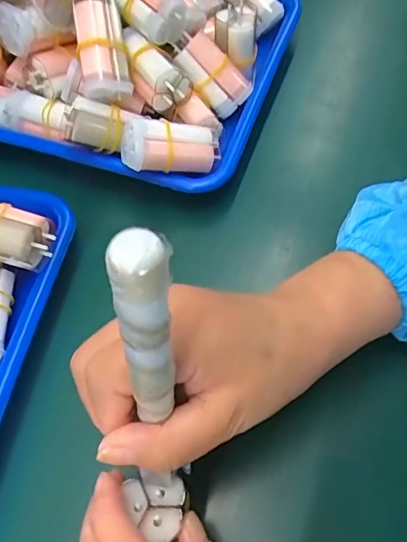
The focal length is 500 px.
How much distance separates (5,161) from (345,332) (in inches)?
12.86

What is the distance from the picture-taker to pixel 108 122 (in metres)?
0.372

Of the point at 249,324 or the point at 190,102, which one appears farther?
the point at 190,102

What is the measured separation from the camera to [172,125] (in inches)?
14.08

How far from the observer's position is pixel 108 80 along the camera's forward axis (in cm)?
35.6

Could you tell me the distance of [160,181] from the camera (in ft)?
1.218

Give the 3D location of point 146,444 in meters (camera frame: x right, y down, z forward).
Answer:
(-0.023, 0.071, 0.204)

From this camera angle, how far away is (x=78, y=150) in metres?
0.388

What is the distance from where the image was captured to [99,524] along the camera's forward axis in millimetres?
218

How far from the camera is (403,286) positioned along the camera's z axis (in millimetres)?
265

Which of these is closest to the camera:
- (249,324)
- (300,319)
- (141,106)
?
(249,324)

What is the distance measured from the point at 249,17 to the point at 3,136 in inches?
8.40

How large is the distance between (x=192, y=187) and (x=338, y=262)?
0.137 m

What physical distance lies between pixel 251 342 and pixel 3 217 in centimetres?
18.8

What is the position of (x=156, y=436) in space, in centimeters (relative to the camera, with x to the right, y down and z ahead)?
(-1.9, 6.8, 20.4)

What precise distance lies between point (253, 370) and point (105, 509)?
0.090 metres

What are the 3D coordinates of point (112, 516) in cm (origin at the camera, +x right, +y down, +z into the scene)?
(-4.0, 10.8, 21.7)

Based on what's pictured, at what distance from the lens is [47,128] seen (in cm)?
40.6

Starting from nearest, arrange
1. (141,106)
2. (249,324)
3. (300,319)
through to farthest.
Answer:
1. (249,324)
2. (300,319)
3. (141,106)

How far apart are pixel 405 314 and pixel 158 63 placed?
0.810ft

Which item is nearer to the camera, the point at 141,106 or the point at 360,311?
the point at 360,311

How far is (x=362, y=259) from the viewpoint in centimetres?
27.6

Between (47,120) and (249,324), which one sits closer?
(249,324)
